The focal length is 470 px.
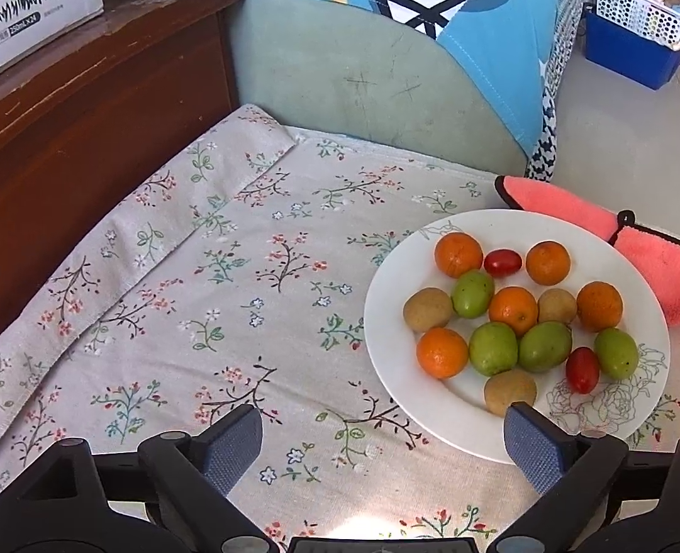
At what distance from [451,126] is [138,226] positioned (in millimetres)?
293

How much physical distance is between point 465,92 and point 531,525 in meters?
0.40

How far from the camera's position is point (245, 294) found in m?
0.33

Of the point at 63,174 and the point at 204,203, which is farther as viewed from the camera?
the point at 204,203

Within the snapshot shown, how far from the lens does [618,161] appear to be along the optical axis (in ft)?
3.38

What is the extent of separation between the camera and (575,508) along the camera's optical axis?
65mm

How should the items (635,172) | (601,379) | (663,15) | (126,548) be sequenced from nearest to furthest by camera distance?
(126,548) < (601,379) < (635,172) < (663,15)

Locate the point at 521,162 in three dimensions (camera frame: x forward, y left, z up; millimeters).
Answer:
(432, -178, 115)

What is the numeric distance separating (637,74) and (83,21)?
5.786ft

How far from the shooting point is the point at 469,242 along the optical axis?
0.31 meters

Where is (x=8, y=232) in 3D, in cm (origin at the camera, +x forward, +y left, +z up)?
(27.1, 23.5, 3.4)

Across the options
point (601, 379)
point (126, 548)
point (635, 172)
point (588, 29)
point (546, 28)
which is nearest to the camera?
point (126, 548)

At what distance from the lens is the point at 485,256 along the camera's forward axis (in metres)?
0.34

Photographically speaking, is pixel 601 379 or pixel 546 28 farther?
pixel 546 28

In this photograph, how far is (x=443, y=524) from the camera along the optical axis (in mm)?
215

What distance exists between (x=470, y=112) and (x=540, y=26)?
10.6 centimetres

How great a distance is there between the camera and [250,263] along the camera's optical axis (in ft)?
1.17

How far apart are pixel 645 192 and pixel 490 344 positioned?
3.171 ft

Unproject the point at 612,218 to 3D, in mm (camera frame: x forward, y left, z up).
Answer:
(338, -221, 50)

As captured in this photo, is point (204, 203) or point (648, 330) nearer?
point (648, 330)

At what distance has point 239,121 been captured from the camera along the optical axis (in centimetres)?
44.5

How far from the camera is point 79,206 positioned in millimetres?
330

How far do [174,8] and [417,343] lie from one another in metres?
0.33
